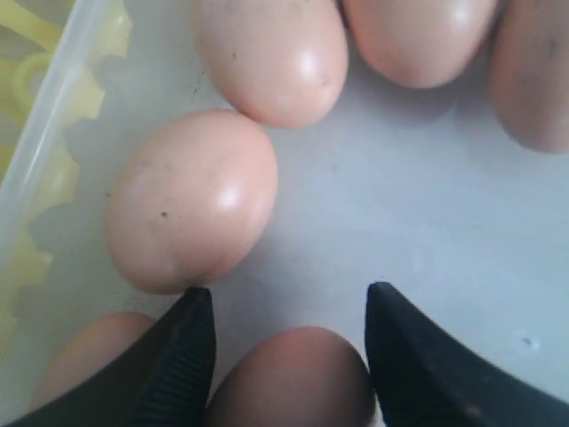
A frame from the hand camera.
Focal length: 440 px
(1) How close are the fingertips to the single egg located at (293,378), distance-wise? [mm]
Solution: Approx. 24 mm.
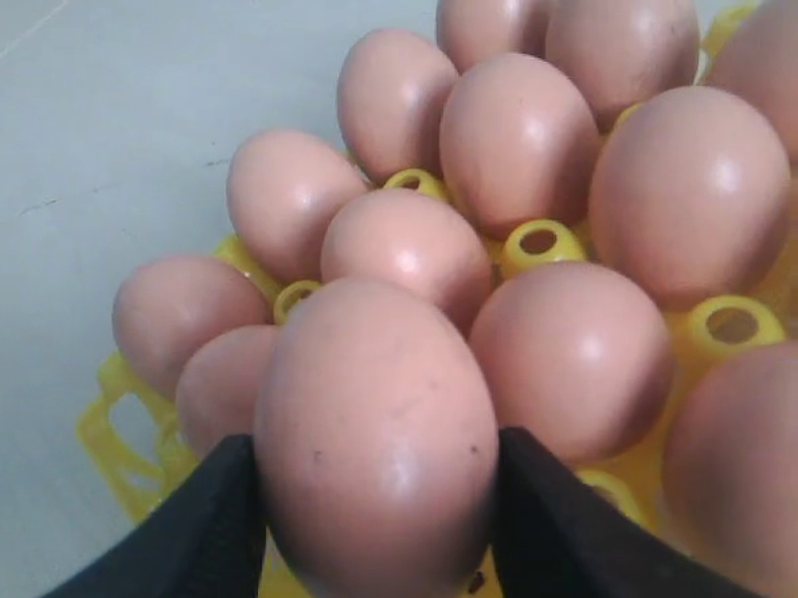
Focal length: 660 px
(2) How close are the fingertips to the brown egg, distance-wise? [mm]
Solution: Approx. 29 mm.
